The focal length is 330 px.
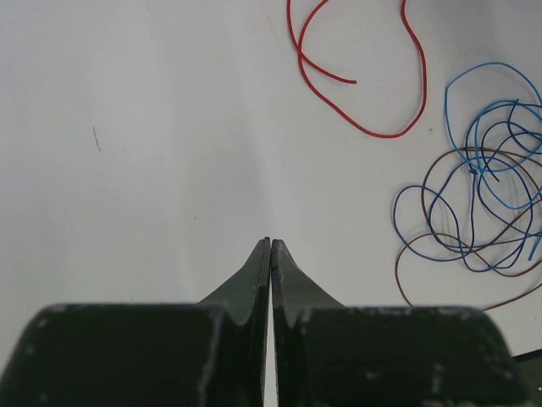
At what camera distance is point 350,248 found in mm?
330

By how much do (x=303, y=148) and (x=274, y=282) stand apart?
0.821 ft

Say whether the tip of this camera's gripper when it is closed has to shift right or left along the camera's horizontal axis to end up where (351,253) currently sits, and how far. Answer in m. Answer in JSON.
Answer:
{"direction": "right", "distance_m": 0.079}

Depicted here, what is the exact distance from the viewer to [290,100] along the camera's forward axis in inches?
13.07

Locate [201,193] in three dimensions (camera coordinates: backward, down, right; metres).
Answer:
(-0.323, -0.012, -0.071)

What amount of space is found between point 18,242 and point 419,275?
1.288ft

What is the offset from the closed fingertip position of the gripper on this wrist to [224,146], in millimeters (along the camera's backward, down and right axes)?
(-177, -77, -46)

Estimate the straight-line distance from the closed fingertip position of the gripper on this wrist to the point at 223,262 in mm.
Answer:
182

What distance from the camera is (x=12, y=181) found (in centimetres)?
31.2

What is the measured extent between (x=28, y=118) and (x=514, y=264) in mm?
508

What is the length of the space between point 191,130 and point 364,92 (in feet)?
0.586

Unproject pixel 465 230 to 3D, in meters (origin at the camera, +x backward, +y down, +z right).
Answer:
(-0.338, 0.025, 0.197)

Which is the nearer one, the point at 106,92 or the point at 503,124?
the point at 106,92

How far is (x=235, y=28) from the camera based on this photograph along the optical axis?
332 mm

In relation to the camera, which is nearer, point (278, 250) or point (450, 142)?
point (278, 250)

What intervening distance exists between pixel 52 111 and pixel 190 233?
0.586ft

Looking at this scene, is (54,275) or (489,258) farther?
(489,258)

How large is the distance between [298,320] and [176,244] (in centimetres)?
29.7

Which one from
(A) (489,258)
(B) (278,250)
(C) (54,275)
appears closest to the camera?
(B) (278,250)

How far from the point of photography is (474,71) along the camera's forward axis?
345 millimetres

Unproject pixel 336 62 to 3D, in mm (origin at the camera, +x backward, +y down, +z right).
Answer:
(-337, -147, 64)

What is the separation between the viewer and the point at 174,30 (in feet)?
1.076

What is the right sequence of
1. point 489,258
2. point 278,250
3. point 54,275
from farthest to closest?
point 489,258
point 54,275
point 278,250

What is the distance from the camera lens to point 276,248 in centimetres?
13.2

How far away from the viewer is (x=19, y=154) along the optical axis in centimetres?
31.4

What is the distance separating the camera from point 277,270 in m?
0.104

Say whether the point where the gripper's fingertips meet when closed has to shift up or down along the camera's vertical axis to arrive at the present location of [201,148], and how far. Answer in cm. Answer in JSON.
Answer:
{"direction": "up", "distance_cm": 7.4}
